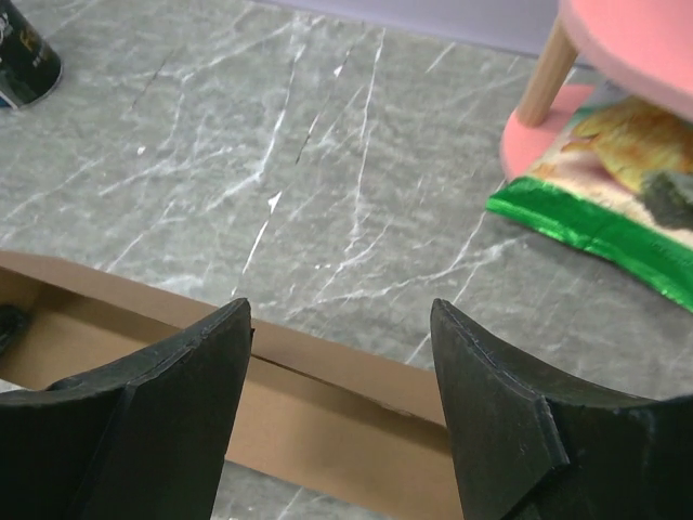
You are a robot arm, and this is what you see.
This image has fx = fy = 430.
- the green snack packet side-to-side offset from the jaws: 0.206 m right
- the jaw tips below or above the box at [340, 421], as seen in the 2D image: above
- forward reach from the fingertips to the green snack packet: 0.176 m
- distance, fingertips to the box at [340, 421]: 0.073 m
